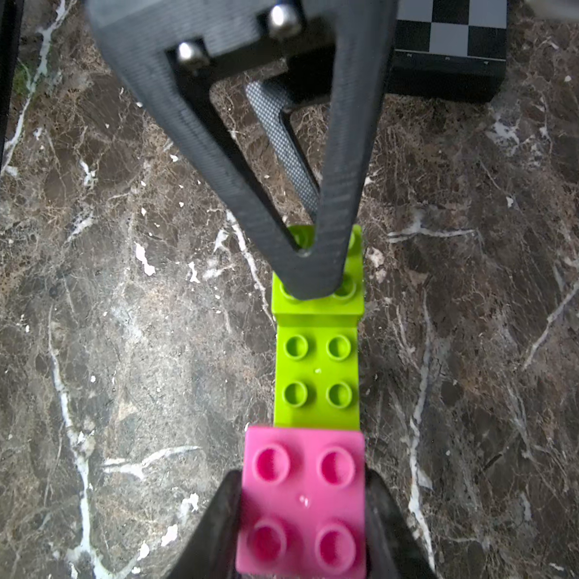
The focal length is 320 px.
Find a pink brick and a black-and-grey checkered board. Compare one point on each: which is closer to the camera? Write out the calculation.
Pink brick: pixel (300, 535), depth ≈ 7.8 cm
Black-and-grey checkered board: pixel (439, 27), depth ≈ 28.2 cm
Comparison: 7.8 < 28.2
Closer: pink brick
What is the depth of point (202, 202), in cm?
28.5
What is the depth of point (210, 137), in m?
0.081
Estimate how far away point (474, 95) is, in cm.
28.8
